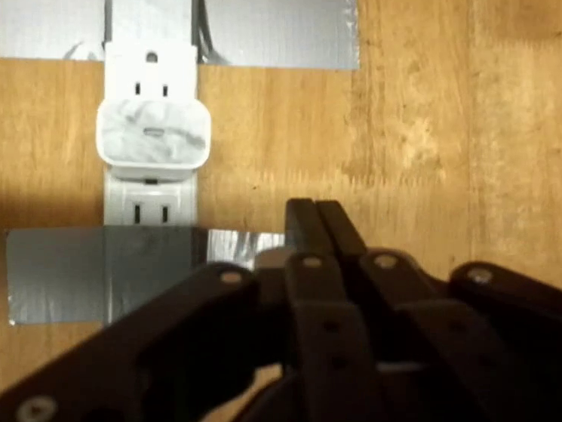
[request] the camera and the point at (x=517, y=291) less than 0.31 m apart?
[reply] yes
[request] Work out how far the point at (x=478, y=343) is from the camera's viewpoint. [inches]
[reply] 4.0
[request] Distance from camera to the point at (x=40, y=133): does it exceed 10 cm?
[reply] yes
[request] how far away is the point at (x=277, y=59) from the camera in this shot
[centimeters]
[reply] 30.0
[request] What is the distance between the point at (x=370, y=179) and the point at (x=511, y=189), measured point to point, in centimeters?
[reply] 8.3
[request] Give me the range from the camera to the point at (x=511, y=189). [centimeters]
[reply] 32.8
